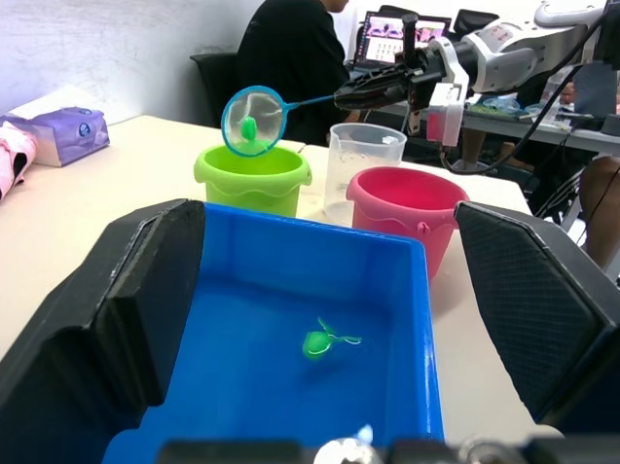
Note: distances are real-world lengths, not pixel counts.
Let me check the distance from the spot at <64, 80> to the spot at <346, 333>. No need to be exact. 66cm
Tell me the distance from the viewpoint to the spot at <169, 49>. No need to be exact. 84cm
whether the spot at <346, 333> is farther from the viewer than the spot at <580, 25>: No
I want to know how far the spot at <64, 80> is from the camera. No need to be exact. 64cm
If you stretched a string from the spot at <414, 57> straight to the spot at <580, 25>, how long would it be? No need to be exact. 14cm
